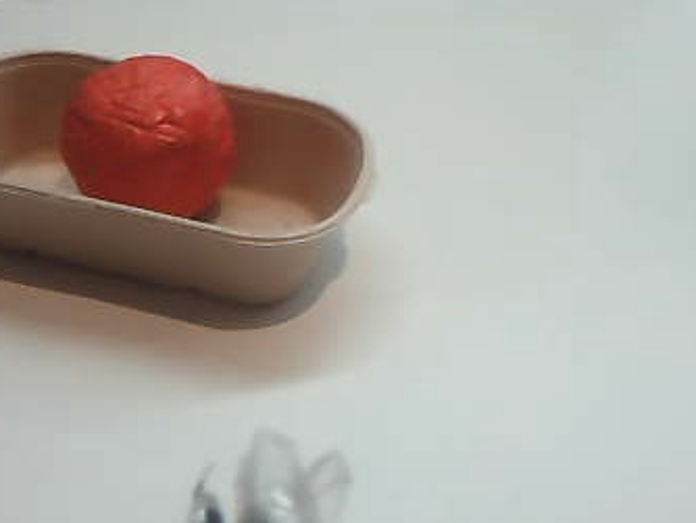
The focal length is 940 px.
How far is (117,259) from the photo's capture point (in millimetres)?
377

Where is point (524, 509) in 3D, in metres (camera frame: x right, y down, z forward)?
(0.058, 0.082, 0.328)

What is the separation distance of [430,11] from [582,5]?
0.120 metres

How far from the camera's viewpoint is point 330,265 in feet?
1.366

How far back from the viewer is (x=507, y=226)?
0.454 meters

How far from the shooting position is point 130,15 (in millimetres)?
590

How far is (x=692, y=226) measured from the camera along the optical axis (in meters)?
0.472

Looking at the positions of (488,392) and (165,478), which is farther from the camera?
(488,392)

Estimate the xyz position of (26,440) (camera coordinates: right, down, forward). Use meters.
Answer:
(-0.109, 0.060, 0.325)

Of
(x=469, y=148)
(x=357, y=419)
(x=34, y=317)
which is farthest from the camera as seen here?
(x=469, y=148)

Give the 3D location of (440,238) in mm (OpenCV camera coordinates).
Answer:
(43, -11, 441)

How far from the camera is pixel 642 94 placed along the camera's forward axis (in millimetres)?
579

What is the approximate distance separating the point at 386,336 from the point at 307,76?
0.220m

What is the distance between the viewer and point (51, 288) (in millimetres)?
384

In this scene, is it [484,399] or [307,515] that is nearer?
[307,515]

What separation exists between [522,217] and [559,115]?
11.3 centimetres

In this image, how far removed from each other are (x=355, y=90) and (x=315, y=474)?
276mm

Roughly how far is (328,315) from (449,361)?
52mm

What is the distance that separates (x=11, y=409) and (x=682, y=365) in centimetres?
25.9

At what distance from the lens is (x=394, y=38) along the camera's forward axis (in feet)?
1.980

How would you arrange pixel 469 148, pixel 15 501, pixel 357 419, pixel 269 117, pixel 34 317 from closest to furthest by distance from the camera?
1. pixel 15 501
2. pixel 357 419
3. pixel 34 317
4. pixel 269 117
5. pixel 469 148

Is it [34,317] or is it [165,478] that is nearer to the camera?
[165,478]

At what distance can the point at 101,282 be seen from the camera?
390 millimetres
